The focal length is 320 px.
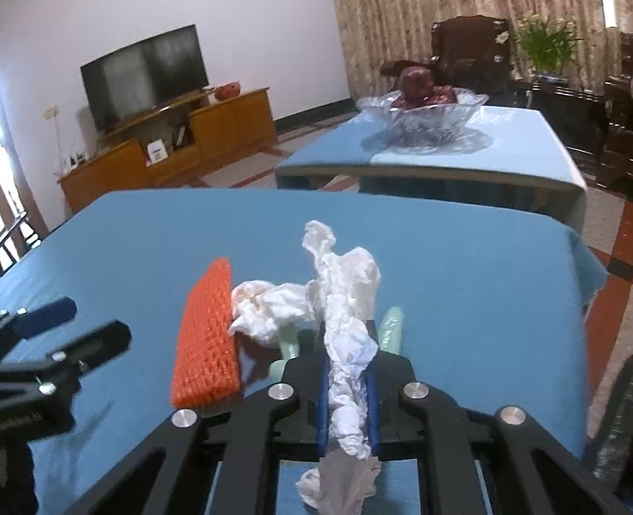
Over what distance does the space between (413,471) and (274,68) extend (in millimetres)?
3615

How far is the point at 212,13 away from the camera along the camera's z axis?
231.9 cm

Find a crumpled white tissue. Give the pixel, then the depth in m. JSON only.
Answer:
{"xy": [346, 311], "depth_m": 0.118}

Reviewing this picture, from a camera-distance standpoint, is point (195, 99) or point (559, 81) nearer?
point (559, 81)

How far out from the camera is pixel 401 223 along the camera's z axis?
34.2 cm

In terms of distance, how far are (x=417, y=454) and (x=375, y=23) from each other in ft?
12.372

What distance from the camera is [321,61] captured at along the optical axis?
3267 mm

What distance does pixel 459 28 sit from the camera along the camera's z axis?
1.892 meters

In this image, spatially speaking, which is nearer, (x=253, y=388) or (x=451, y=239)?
(x=253, y=388)

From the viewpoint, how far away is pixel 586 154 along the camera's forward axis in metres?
1.257

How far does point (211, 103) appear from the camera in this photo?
2681 mm

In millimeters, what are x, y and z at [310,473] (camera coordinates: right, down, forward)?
(-6, 111, 135)

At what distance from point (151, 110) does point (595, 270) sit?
302.7cm

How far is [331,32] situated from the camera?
316.3 cm

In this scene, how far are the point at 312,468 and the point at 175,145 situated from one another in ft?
10.015

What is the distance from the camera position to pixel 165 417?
0.201 metres

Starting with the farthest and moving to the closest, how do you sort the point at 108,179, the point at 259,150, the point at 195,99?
1. the point at 259,150
2. the point at 195,99
3. the point at 108,179

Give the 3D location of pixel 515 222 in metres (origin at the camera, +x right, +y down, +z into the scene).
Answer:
(0.218, -0.037, 0.296)
